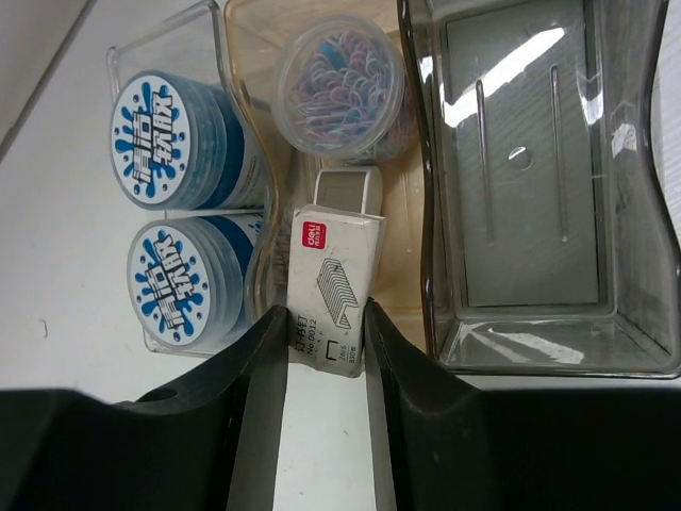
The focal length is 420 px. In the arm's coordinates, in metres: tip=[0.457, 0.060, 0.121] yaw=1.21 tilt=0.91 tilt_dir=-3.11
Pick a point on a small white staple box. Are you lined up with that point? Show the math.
Small white staple box: at (334, 244)
Going straight down, the gripper lands at: (327, 312)
Error right in the picture: about 0.008 m
Error up in the picture: about 0.024 m
Picture right, in the arm's axes = (cos(yaw), sin(yaw)) = (cos(1.21), sin(1.21)) = (0.353, 0.936)
Picture up, in the arm's axes = (-sin(yaw), cos(yaw)) = (-0.936, 0.353)
Move = error right * picture right + error up * picture up = 0.008 * (0.353, 0.936) + 0.024 * (-0.936, 0.353) = (-0.020, 0.016) m
New position = tip + move = (0.457, 0.060) + (-0.020, 0.016) = (0.437, 0.076) m
Distance to move = sqrt((-0.020)^2 + 0.016^2) = 0.026 m
Lined up (within 0.02 m)? 0.026 >= 0.02, so no
